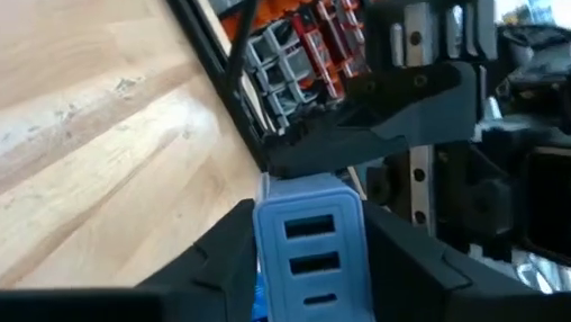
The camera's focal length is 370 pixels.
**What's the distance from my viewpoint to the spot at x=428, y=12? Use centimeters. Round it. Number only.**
15

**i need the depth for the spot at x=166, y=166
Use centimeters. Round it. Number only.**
38

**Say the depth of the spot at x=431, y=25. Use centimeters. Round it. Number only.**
15

